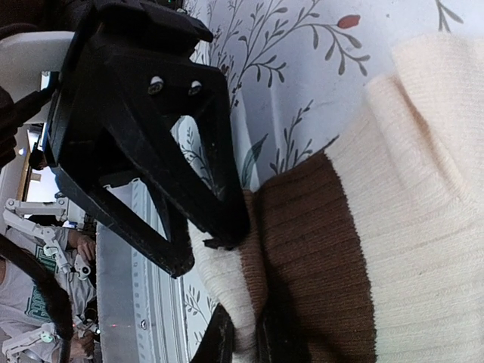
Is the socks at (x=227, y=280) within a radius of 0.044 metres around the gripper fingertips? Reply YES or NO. YES
